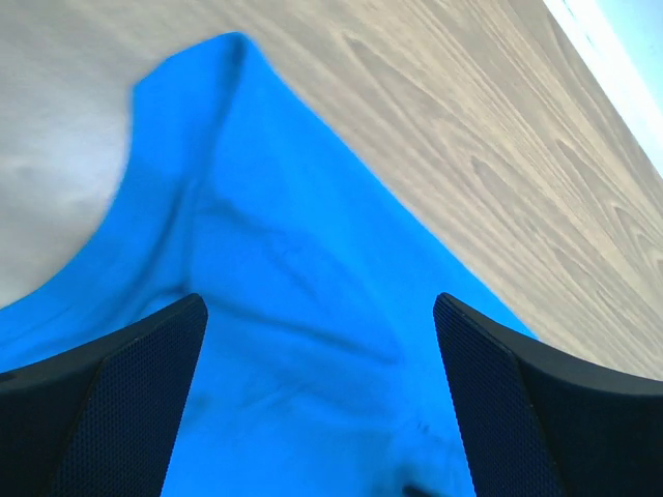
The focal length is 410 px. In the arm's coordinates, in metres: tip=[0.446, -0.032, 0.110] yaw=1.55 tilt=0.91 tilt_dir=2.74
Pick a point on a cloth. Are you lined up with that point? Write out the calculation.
Cloth: at (244, 207)
Spot straight below the gripper: (254, 273)
Error right in the picture ≈ -0.006 m
Error up in the picture ≈ 0.037 m
Picture right, in the arm's axes = (cos(yaw), sin(yaw)) = (cos(1.55), sin(1.55)) = (0.021, 1.000)
Picture up, in the arm's axes = (-sin(yaw), cos(yaw)) = (-1.000, 0.021)
Move = error right × picture right + error up × picture up = -0.006 × (0.021, 1.000) + 0.037 × (-1.000, 0.021) = (-0.037, -0.005) m
Target = tip + move = (0.446, -0.032) + (-0.037, -0.005) = (0.409, -0.037) m
Distance to move = √((-0.037)² + (-0.005)²) = 0.037 m
Lined up (within 0.02 m)? 0.037 ≥ 0.02, so no
